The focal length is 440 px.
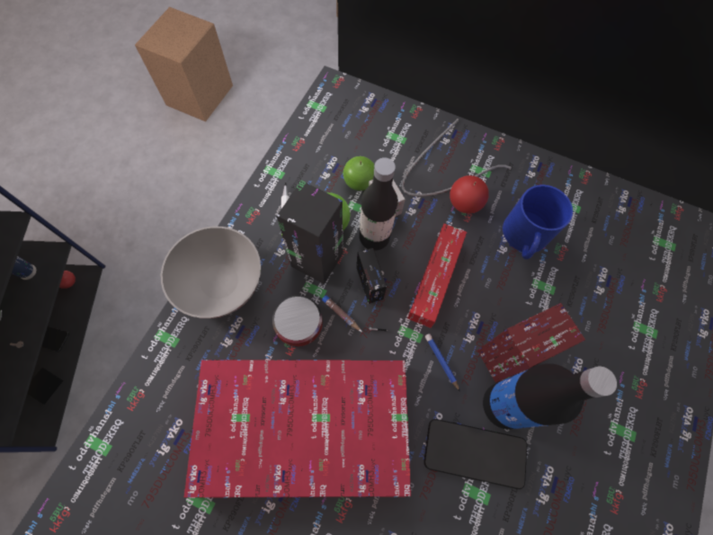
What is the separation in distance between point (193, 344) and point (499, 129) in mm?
846

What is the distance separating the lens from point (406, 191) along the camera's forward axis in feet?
2.916

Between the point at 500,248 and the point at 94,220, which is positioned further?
the point at 94,220

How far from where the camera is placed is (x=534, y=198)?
2.735 ft

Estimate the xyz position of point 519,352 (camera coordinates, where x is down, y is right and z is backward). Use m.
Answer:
(0.122, 0.232, -0.628)

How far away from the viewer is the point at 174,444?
0.707 m

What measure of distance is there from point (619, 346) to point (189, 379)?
0.755 metres

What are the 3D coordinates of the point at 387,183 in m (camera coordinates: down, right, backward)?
(-0.125, 0.047, -0.660)

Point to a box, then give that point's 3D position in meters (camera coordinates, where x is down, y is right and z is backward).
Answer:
(312, 231), at (-0.052, -0.063, -0.634)

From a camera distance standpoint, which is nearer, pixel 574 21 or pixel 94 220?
pixel 574 21

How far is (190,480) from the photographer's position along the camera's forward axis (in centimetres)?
64.5

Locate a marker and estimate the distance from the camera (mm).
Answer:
(341, 312), 784 mm

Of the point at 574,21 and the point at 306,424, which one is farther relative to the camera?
the point at 574,21

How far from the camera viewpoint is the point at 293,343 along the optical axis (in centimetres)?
74.8

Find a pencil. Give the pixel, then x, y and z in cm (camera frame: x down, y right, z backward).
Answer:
(441, 361), at (16.1, 14.7, -75.9)

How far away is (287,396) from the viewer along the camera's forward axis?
0.694m

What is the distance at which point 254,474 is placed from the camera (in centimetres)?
65.1

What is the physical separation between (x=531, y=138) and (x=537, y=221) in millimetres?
292

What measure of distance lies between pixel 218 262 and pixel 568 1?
0.770 m

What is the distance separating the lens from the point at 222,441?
2.187ft
